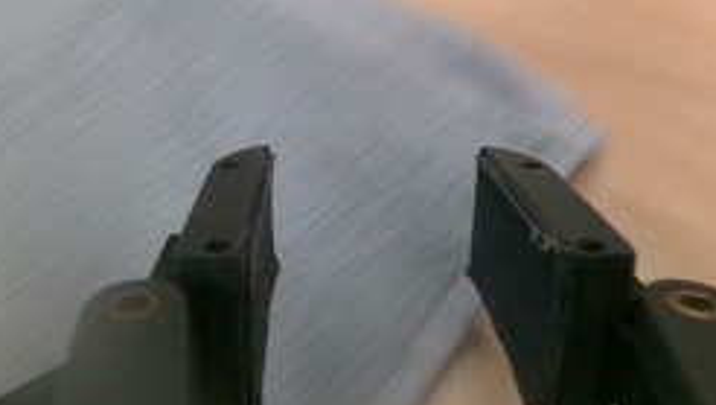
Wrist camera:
Query: Farther one, point 272,374 or point 470,27?
Result: Point 470,27
Query: How far is point 59,152 from where the picture was taken?
Result: 15.4 cm
Query: Camera distance of point 635,176?
Result: 13.9 cm
Query: From the camera, how far is point 423,118?
Result: 15.0 cm
Query: How far is it from point 272,374 over to point 423,118?
Result: 6.7 cm
Query: How far from the camera would you say point 152,231 is?
Result: 14.2 cm
